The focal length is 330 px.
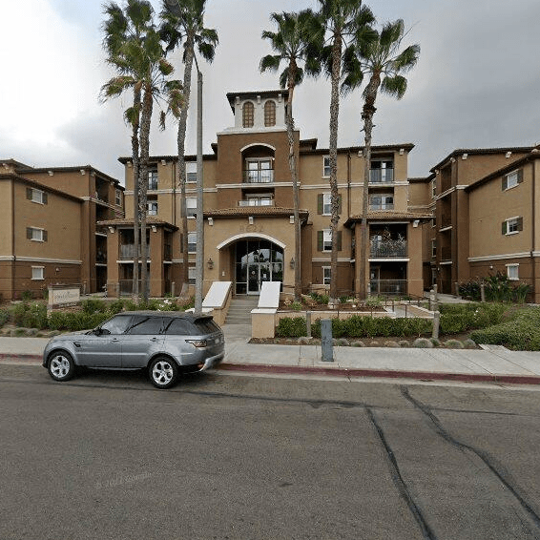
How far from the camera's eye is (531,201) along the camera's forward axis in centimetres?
2139

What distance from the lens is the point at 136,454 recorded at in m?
4.33

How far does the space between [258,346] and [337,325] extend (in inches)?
128

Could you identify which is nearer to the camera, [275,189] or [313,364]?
[313,364]

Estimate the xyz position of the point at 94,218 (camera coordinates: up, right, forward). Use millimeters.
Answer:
(4952, -17140, 31798)

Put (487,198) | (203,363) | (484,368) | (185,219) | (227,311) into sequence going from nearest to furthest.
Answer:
(203,363) < (484,368) < (227,311) < (185,219) < (487,198)

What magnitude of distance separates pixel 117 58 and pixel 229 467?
19343mm

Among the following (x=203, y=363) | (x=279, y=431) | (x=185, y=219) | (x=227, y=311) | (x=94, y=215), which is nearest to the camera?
(x=279, y=431)

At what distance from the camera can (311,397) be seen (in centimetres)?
682

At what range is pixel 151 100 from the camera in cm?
1709

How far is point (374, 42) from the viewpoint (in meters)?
17.5

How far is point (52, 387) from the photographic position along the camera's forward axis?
721cm

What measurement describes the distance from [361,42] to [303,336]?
51.1 ft

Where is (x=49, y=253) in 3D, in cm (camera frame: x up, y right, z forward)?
(136, -1843, 2694)

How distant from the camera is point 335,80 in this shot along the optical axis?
17.5 m

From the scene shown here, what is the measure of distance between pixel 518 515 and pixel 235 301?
641 inches

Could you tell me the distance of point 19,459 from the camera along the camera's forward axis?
412 cm

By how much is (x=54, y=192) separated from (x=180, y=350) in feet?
88.6

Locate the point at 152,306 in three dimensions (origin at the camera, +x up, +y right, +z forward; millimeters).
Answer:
(-1863, -5936, 16339)

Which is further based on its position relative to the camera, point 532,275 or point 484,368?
point 532,275

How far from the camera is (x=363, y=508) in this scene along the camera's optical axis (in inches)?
132

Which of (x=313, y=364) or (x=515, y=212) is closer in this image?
(x=313, y=364)

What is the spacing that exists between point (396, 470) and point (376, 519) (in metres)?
1.05
